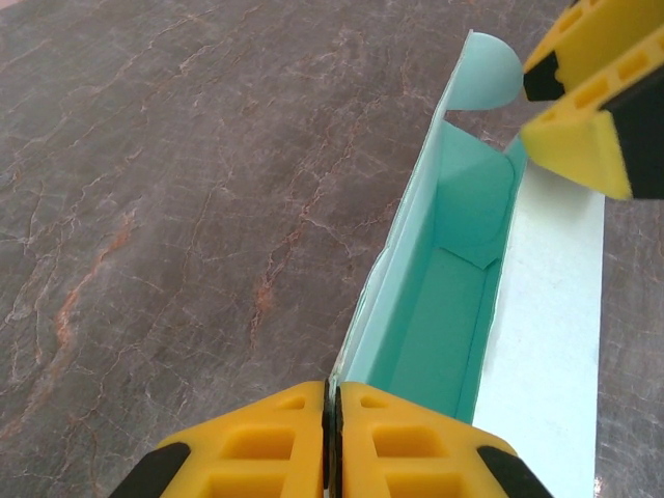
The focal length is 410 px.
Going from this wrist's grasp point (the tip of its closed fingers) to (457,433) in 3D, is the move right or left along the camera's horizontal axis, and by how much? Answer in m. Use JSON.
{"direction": "right", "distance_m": 0.020}

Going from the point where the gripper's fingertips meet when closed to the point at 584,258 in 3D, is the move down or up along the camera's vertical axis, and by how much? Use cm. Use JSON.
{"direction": "up", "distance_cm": 3.2}

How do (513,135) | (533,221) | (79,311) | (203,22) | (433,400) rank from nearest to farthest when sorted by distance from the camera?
(533,221) → (433,400) → (79,311) → (513,135) → (203,22)

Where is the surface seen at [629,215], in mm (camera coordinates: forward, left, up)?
(297, -222, 25)

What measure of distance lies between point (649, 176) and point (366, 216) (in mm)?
169

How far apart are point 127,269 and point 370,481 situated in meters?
0.233

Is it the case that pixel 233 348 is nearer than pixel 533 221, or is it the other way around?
pixel 533 221

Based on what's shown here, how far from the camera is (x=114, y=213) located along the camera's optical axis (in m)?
0.265

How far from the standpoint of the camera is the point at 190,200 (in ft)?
0.896

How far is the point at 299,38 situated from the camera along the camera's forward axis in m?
0.354

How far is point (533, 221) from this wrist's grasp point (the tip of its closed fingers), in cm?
10.5

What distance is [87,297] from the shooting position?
0.238 metres

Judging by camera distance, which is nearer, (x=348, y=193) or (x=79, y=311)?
(x=79, y=311)

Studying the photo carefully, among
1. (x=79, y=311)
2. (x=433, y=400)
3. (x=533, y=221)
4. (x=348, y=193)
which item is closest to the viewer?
(x=533, y=221)

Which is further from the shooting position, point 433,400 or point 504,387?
point 433,400

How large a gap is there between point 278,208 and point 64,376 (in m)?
0.157

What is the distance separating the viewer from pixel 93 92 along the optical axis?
0.309 metres

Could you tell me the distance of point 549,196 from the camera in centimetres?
15.7

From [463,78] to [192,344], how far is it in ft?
0.633

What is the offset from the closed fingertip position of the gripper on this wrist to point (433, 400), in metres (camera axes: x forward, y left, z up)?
(0.120, -0.055, -0.045)

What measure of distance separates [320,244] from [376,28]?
0.228 metres

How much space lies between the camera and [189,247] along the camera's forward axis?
258mm

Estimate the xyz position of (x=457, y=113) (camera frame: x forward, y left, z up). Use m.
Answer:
(0.329, -0.105, 0.110)

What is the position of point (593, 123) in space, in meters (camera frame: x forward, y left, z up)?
(0.122, -0.081, 0.038)

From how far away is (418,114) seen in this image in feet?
1.066

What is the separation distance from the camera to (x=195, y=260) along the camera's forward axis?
0.833 ft

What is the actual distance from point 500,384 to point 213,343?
0.531 feet
